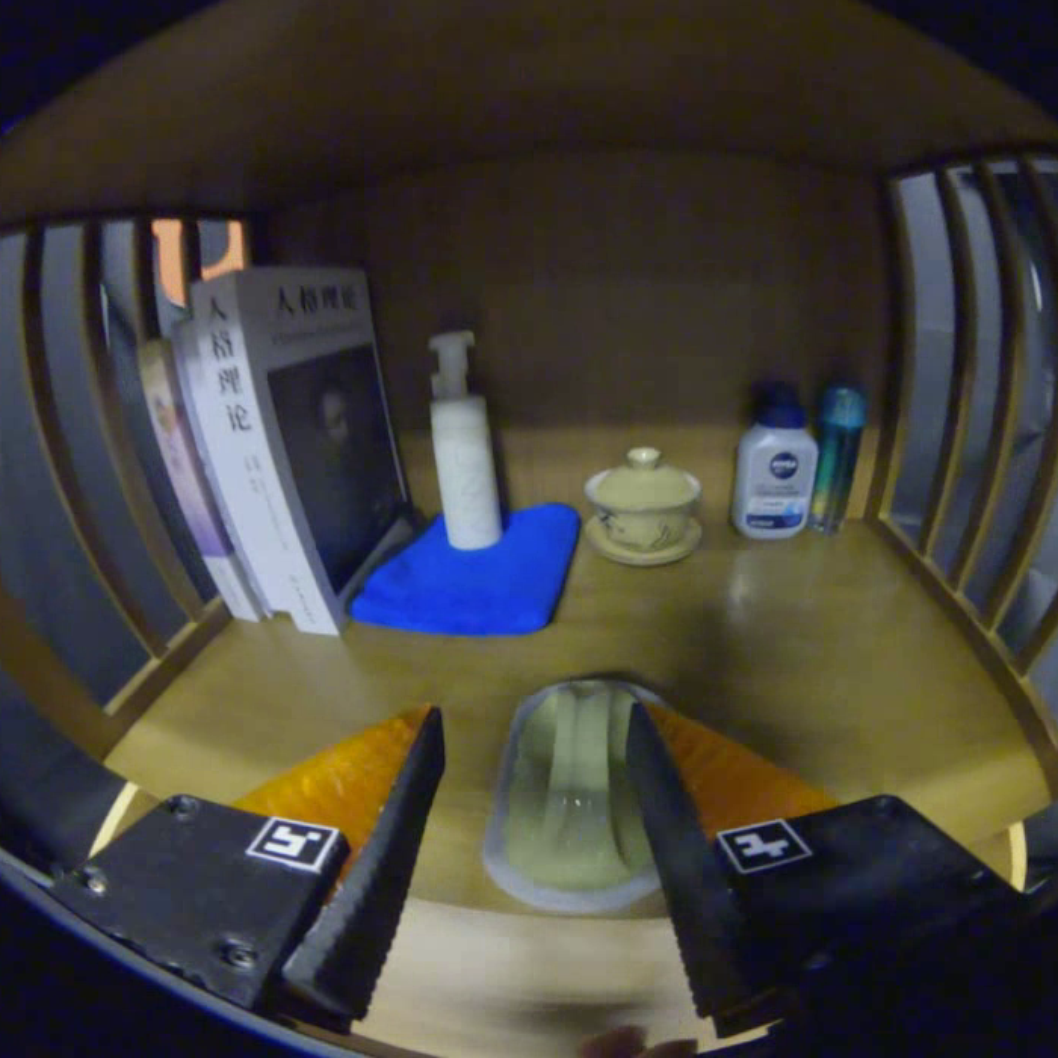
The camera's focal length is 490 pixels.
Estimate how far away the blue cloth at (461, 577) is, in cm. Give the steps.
True span ≈ 14.4 cm
Edge pixels: (361, 590), (569, 564)
Apparent span = √((569 − 361)² + (590 − 564)²) = 210 px
Distance from the camera = focal length × true span ÷ apparent span = 490 × 14.4 ÷ 210 = 33.6 cm
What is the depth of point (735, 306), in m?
0.307
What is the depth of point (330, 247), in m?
0.310
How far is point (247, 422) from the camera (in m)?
0.224
